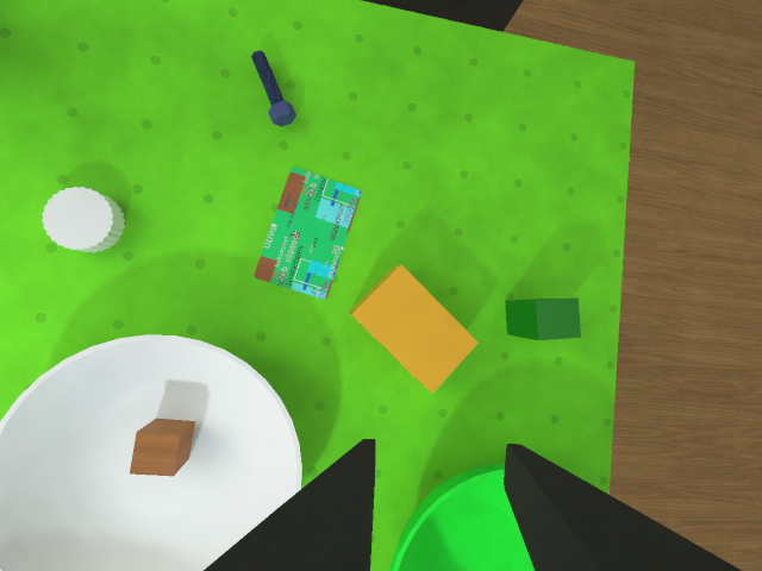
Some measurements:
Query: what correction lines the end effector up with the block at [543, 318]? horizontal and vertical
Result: It needs 89 millimetres right and 7 millimetres up.
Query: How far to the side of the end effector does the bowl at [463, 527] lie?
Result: 41 millimetres right, roughly.
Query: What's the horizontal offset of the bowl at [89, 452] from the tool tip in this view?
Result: Looks like 205 millimetres left.
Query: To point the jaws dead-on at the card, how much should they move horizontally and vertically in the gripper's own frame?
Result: You'd go 74 millimetres left and 64 millimetres up.
